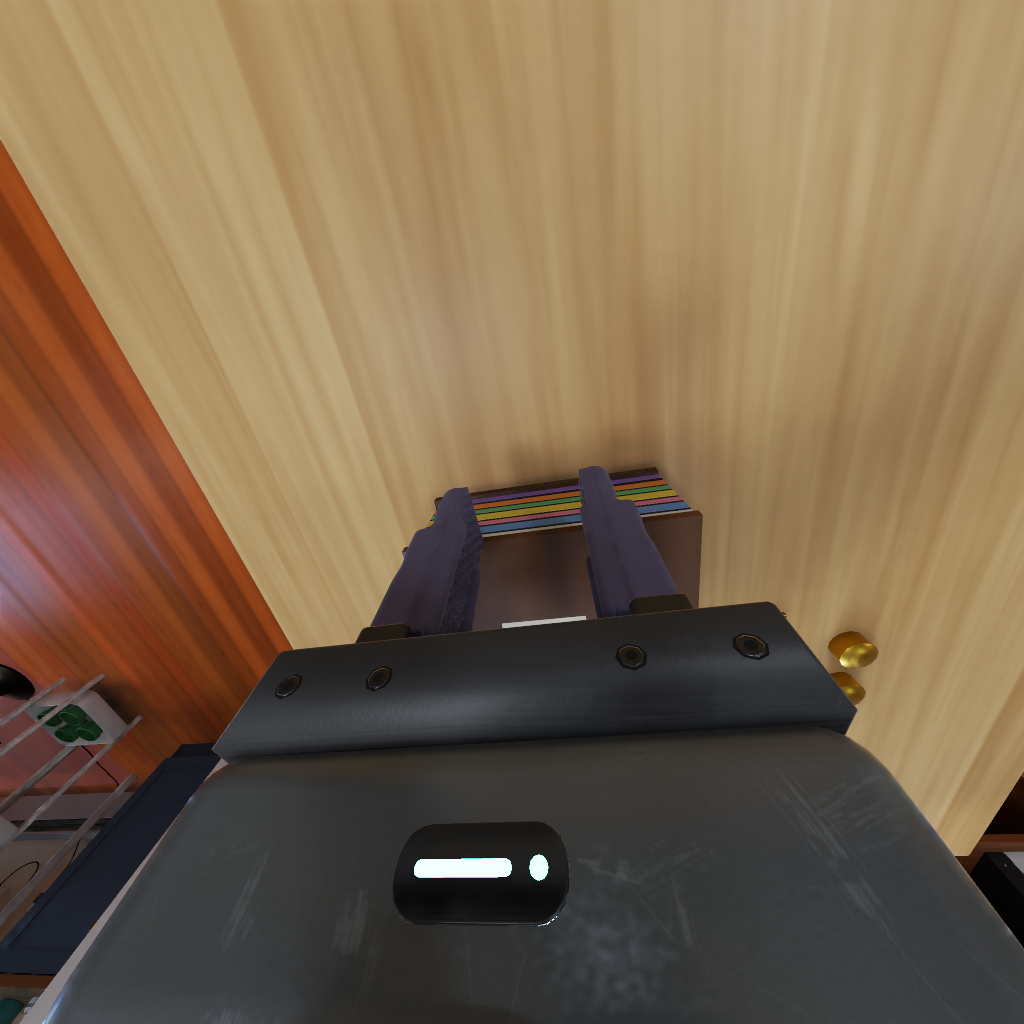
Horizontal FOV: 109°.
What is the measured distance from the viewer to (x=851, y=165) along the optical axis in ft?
0.53

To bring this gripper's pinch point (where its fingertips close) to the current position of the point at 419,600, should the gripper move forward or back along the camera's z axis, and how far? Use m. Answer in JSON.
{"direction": "back", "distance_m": 0.059}

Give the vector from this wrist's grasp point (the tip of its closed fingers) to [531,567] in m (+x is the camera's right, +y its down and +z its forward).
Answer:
(0.003, 0.030, 0.025)

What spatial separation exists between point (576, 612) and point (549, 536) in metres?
0.05

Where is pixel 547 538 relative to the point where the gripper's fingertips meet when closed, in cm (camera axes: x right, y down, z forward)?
(1.0, 1.5, 1.8)

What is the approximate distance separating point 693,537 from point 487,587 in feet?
0.33

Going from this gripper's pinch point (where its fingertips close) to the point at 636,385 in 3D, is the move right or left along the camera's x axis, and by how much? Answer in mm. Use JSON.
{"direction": "right", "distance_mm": 64}

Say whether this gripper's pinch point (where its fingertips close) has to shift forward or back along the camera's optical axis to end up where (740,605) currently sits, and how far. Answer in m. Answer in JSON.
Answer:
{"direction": "back", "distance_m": 0.092}

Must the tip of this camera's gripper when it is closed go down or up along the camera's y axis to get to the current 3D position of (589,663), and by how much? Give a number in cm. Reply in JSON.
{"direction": "down", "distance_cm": 2.7}

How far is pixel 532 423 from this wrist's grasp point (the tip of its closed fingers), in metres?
0.08

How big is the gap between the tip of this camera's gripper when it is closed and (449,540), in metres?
0.05

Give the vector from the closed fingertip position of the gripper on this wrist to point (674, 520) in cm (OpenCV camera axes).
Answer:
(6.7, 0.6, 1.0)

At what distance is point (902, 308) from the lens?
18.2cm

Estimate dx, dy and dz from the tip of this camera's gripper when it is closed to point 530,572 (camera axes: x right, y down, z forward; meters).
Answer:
(0.003, 0.033, 0.027)

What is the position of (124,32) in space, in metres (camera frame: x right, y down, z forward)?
(-0.169, -0.209, 0.158)

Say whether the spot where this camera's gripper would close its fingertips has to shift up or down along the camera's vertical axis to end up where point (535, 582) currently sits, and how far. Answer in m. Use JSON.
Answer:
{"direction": "down", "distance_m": 0.038}

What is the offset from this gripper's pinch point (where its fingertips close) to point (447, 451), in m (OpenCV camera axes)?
(-0.048, -0.036, 0.075)

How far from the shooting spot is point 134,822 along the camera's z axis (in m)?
1.53

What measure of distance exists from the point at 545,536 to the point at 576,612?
0.158ft

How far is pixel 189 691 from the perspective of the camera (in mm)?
1690
